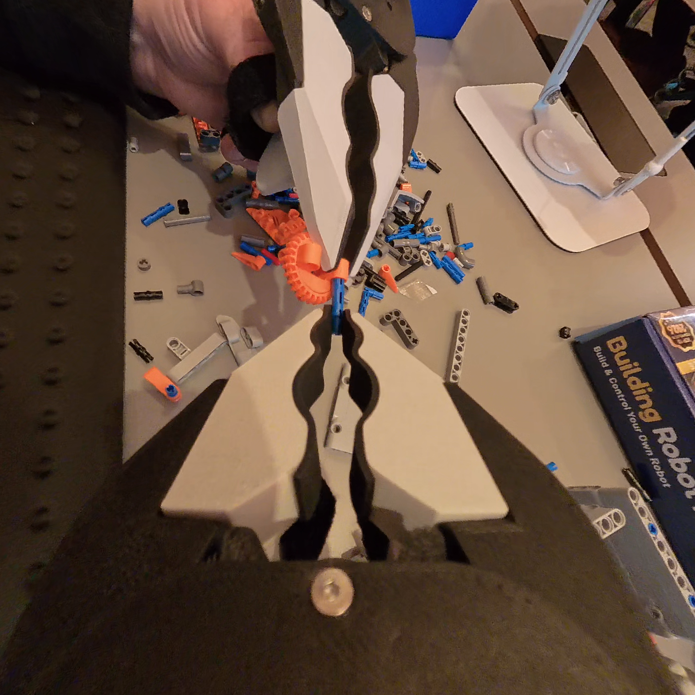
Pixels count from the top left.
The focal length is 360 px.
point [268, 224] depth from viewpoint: 261 mm.
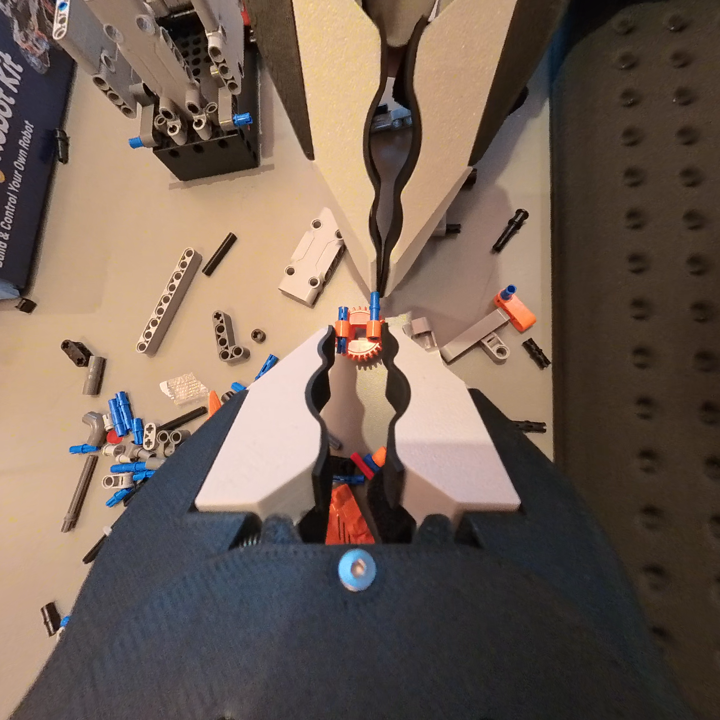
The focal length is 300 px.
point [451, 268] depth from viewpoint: 170 mm.
